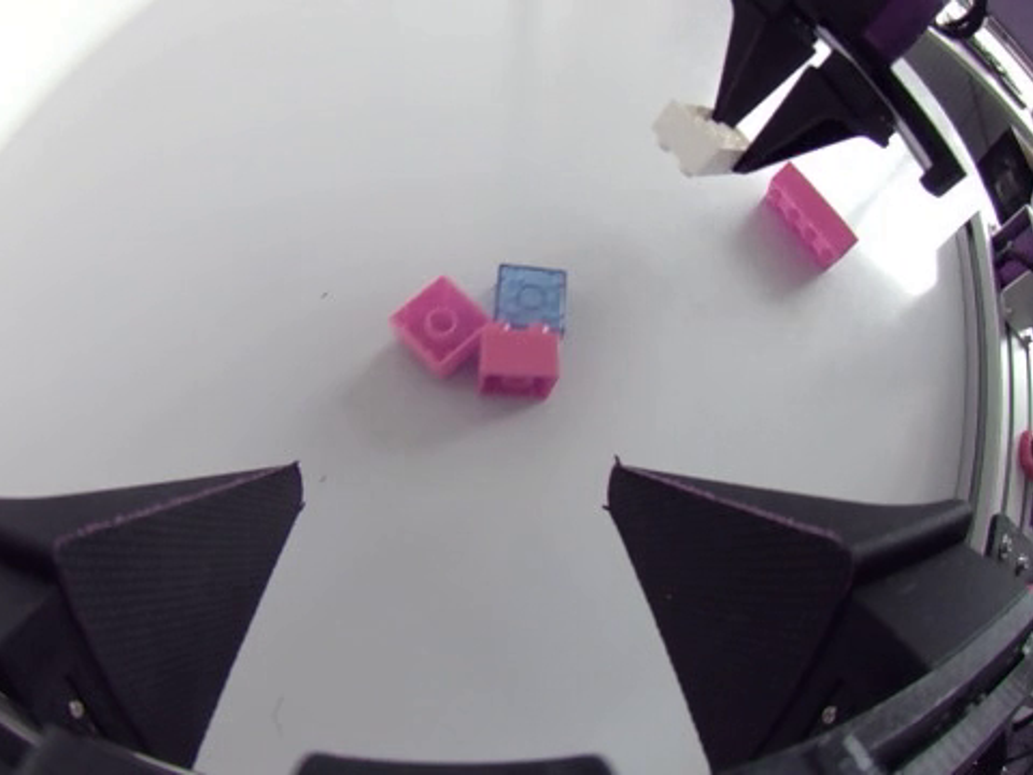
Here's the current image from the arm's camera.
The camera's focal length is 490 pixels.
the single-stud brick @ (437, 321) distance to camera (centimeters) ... 20.9
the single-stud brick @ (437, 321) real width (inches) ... 1.3
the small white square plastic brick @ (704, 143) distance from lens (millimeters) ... 183
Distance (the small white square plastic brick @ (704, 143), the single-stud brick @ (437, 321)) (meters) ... 0.146
